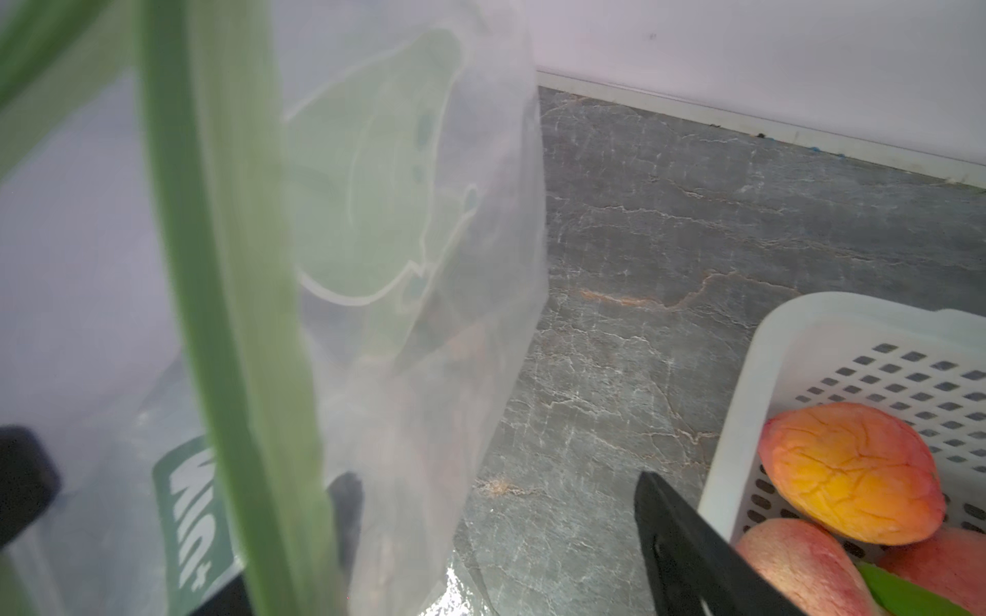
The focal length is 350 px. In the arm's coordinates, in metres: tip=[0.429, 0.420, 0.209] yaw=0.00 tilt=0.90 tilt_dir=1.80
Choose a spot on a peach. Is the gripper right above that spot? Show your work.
Peach: pixel (847, 460)
Spot straight below the gripper: (566, 471)
Offset right in the picture ≈ 0.146 m
Offset up in the picture ≈ 0.008 m
Picture right, in the arm's axes = (cos(yaw), sin(yaw)) = (cos(0.00), sin(0.00)) = (1.000, 0.000)
Picture up, in the arm's axes = (-sin(yaw), cos(yaw)) = (0.000, 1.000)
Move = offset right × picture right + offset up × picture up = 0.146 × (1.000, 0.000) + 0.008 × (0.000, 1.000) = (0.146, 0.008) m
New position = tip + move = (0.429, 0.420) + (0.146, 0.008) = (0.575, 0.428) m
Distance to move = √(0.146² + 0.008²) = 0.146 m
Lined up (within 0.02 m)? 0.146 ≥ 0.02, so no
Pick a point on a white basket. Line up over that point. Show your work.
White basket: pixel (837, 347)
Spot straight below the gripper: (566, 471)
Offset right in the picture ≈ 0.151 m
Offset up in the picture ≈ 0.059 m
Picture right, in the arm's axes = (cos(yaw), sin(yaw)) = (cos(0.00), sin(0.00)) = (1.000, 0.000)
Picture up, in the arm's axes = (-sin(yaw), cos(yaw)) = (0.000, 1.000)
Move = offset right × picture right + offset up × picture up = 0.151 × (1.000, 0.000) + 0.059 × (0.000, 1.000) = (0.151, 0.059) m
New position = tip + move = (0.429, 0.420) + (0.151, 0.059) = (0.580, 0.479) m
Distance to move = √(0.151² + 0.059²) = 0.162 m
Lined up before the move (within 0.02 m)? 0.162 ≥ 0.02, so no
